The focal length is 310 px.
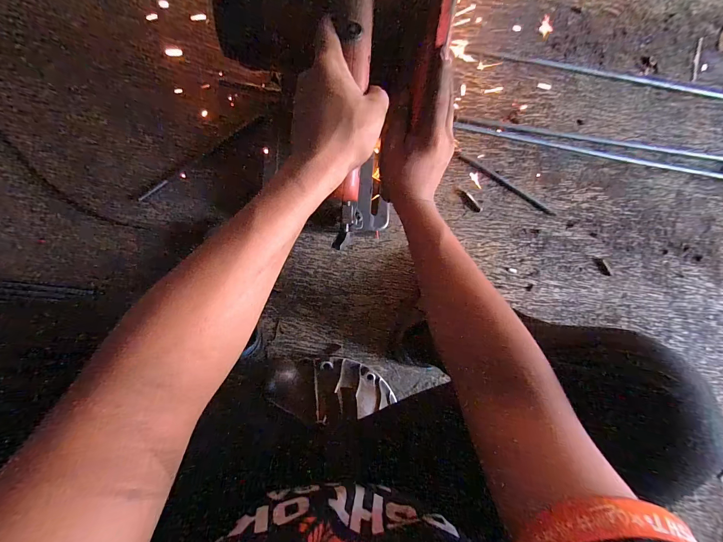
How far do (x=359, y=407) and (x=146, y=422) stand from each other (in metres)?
0.454

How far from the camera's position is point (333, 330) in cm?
68.6

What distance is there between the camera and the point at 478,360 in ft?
0.992

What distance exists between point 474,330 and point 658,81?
3.061 feet

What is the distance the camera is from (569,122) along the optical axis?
74.1cm

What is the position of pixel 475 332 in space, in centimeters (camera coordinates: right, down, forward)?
(11.3, 6.1, 30.7)

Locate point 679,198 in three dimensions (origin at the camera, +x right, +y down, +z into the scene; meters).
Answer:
(0.791, -0.179, 0.772)

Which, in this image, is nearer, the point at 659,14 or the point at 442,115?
the point at 442,115

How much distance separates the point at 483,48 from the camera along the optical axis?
0.713 m

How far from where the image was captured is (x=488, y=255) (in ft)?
2.364

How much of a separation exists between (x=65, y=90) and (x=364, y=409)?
32.37 inches

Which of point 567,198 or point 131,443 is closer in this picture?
point 131,443

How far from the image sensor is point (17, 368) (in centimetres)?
40.6

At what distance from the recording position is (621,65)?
757mm

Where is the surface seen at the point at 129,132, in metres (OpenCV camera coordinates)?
(-0.452, -0.269, 0.605)

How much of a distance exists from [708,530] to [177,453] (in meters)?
1.337

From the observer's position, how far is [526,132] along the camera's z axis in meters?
0.730

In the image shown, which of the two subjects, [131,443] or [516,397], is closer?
[131,443]

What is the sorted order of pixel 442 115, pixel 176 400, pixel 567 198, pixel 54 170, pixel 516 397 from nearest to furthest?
pixel 176 400, pixel 516 397, pixel 442 115, pixel 54 170, pixel 567 198

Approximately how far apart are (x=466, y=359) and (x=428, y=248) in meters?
0.121

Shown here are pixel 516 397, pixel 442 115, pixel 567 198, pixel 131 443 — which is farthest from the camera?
pixel 567 198

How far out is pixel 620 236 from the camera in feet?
2.465

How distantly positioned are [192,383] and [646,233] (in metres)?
0.993
